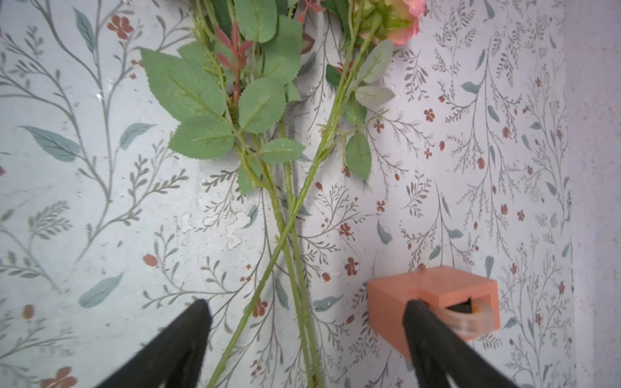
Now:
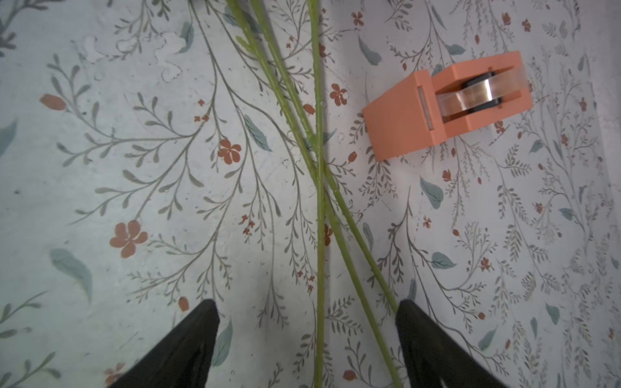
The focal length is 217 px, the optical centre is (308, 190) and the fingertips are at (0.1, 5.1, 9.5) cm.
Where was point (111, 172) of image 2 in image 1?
[173, 314]
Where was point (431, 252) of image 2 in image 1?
out of view
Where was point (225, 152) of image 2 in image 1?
[255, 307]
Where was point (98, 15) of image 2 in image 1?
[197, 197]
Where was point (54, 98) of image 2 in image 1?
[151, 257]
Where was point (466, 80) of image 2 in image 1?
[449, 306]
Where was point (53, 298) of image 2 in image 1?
out of view
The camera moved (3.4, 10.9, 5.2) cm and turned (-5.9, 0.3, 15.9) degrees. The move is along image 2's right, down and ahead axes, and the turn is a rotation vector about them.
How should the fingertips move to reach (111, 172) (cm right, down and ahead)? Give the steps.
Match in image 1: (173, 314)
Lens distortion: small
Corrected for the turn = (173, 314) rotated by (5.9, -0.3, -15.9) degrees = (213, 316)
Shift in y = 316 - 172 = 144 px
Pixels from centre = 316 - 190 = 126 px
Depth = (focal length * move down - pixels from centre * move ahead) / shift = (217 * 10.9 - 126 * 5.2) / 144 = (2365.3 - 655.2) / 144 = 1710.1 / 144 = 11.9 cm
Right of the camera = (x - centre x) * depth / focal length = (111 - 308) * 11.9 / 217 = -10.8 cm
Down from the camera = (y - centre y) * depth / focal length = (172 - 190) * 11.9 / 217 = -1.0 cm
From the fingertips = (right, down, depth) - fingertips = (-10.8, -1.0, 11.9) - (0.1, 5.1, 9.5) = (-10.9, -6.1, 2.4) cm
Between the fingers? no
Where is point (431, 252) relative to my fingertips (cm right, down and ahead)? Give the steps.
Match in image 1: out of view, so can't triangulate
Depth ≈ 20.2 cm
Right of the camera ≈ 11.5 cm
Down from the camera ≈ 5.4 cm
From the fingertips = (right, down, depth) - fingertips = (11.5, 5.4, 20.2) - (0.1, 5.1, 9.5) = (11.4, 0.3, 10.7) cm
Between the fingers? no
